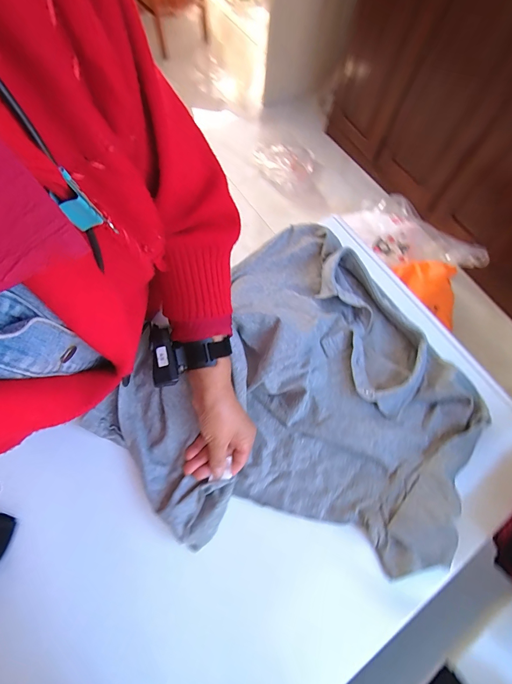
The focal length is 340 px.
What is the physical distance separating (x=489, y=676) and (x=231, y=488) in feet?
1.804

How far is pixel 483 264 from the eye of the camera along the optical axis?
146.3 centimetres

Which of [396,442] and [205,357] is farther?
[396,442]

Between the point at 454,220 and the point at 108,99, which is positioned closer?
the point at 108,99

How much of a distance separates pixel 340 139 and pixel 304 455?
178.2cm

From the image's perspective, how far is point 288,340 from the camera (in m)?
0.469

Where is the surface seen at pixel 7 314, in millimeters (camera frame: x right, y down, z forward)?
(-158, -18, 215)

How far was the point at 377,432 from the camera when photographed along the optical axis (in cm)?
48.7

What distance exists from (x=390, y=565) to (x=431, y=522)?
7.6 cm

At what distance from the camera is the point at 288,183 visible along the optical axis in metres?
1.677

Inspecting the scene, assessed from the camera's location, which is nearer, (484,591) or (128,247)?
(128,247)

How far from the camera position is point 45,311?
0.227m

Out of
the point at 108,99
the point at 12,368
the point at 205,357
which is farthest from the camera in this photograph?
the point at 205,357

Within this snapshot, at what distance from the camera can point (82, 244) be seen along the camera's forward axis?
0.176m

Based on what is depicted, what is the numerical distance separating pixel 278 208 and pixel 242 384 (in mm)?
1476

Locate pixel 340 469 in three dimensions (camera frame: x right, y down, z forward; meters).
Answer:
(0.119, 0.179, 0.476)

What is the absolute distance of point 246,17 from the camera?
1892 mm

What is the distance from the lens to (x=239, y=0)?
1941 mm

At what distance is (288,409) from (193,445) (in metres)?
0.140

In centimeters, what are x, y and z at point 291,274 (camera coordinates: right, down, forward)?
(6.2, -11.7, 59.3)

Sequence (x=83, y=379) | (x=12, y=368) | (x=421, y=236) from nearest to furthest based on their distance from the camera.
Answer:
(x=12, y=368), (x=83, y=379), (x=421, y=236)

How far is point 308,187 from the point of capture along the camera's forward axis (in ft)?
5.524

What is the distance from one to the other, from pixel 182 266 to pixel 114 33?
0.694 ft
